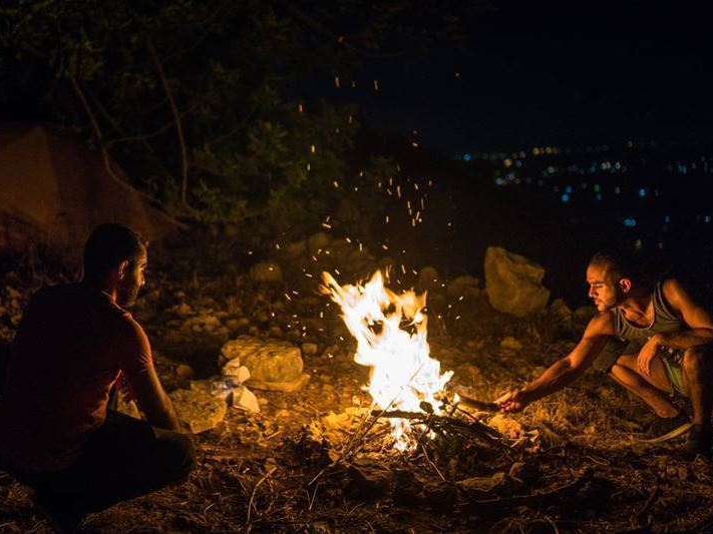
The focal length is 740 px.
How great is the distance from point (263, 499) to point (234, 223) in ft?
21.5

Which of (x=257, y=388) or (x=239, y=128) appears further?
(x=239, y=128)

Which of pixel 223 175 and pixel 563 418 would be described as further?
pixel 223 175

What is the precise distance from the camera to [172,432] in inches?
144

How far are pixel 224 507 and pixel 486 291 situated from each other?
4.58 m

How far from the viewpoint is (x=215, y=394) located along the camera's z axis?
5.37m

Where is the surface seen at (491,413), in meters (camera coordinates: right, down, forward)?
(0.96, 1.04, 5.25)

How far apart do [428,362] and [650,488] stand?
1.73 meters

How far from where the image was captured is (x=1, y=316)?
663 cm

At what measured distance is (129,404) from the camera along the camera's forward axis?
4.93 metres

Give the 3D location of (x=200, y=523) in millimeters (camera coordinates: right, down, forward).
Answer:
(-820, 1345, 3874)

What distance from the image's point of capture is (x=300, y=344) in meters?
6.77

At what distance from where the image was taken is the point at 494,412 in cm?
514

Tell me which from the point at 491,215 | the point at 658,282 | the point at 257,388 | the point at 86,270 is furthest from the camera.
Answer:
the point at 491,215

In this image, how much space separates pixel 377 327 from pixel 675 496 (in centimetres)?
405

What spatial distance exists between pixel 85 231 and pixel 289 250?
2.53 metres

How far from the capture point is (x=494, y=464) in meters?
4.60

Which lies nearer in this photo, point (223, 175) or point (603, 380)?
point (603, 380)

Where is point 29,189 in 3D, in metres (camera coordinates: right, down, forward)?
(-3.92, -0.93, 8.84)

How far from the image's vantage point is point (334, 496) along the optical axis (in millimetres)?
4190

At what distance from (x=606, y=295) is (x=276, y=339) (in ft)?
10.2

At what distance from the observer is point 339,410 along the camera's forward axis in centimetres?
555

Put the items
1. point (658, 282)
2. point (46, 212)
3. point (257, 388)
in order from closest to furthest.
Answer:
point (658, 282)
point (257, 388)
point (46, 212)
